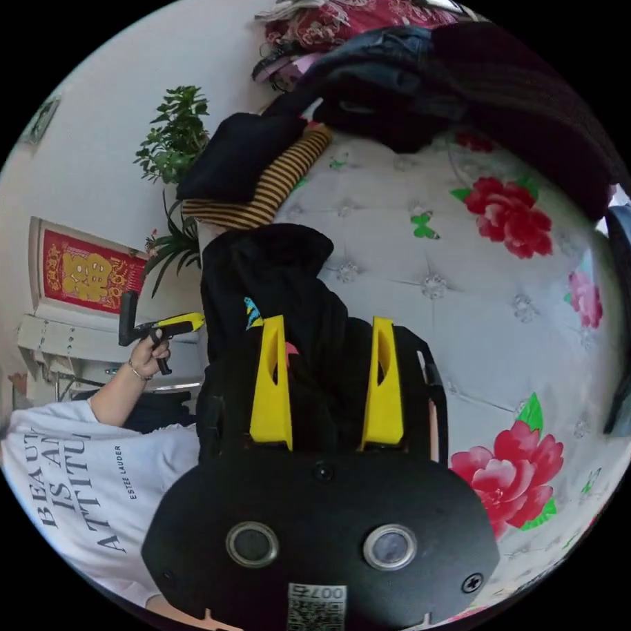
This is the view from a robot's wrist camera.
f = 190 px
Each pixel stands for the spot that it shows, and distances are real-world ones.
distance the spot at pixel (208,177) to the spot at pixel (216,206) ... 0.09 m.
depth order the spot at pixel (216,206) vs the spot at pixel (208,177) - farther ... The spot at pixel (216,206).
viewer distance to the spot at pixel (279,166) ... 0.37 m.
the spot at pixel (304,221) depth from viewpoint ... 0.39 m.
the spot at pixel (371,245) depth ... 0.30 m.
